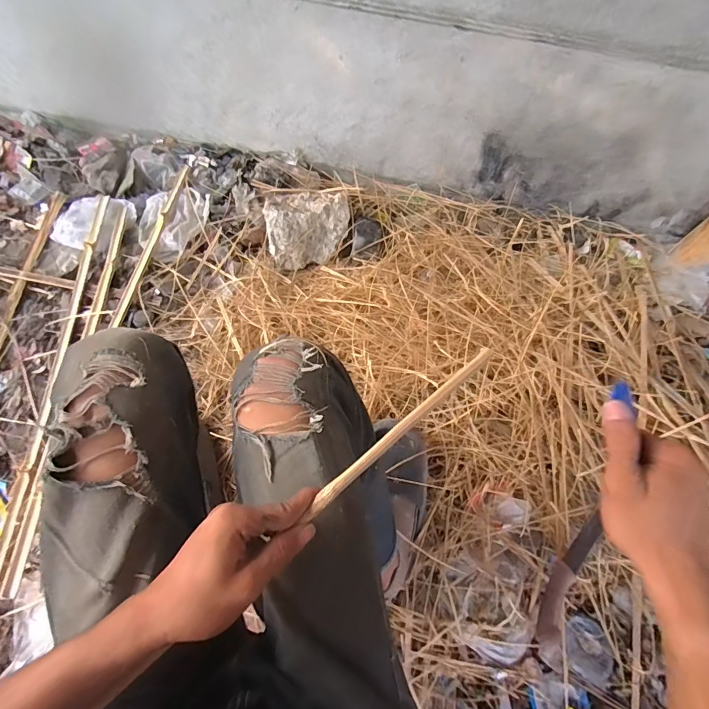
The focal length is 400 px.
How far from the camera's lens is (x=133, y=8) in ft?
3.010

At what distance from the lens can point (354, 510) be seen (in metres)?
0.389

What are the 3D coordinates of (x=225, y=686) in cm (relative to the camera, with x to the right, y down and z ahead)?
(-12.5, 31.9, 38.5)

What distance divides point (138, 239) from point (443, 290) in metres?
0.792

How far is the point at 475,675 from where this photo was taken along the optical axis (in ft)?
2.221

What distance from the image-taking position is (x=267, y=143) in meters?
1.114

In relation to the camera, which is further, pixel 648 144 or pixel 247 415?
pixel 648 144

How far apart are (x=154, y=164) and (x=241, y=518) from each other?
1179 mm

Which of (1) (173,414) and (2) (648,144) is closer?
(1) (173,414)

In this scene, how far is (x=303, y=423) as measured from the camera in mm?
381

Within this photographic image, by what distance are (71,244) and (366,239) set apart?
74.7 centimetres

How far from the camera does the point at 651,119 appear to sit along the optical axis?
896 millimetres

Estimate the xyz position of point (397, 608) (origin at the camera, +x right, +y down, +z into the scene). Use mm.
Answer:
(75, 446, 702)

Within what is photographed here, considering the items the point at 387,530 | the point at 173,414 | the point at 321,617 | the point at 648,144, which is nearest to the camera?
the point at 321,617

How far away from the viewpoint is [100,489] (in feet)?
1.155

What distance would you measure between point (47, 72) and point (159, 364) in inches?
47.96

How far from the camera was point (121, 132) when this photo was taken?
1144 millimetres

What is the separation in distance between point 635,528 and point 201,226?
1.079m

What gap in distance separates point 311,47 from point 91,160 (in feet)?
2.340

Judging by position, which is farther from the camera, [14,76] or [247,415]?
[14,76]

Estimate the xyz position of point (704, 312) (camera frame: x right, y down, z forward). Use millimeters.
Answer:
(931, -113, 1064)

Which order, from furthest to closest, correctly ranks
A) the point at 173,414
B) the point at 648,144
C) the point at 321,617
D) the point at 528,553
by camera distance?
the point at 648,144 > the point at 528,553 > the point at 173,414 > the point at 321,617

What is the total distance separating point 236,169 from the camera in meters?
1.097
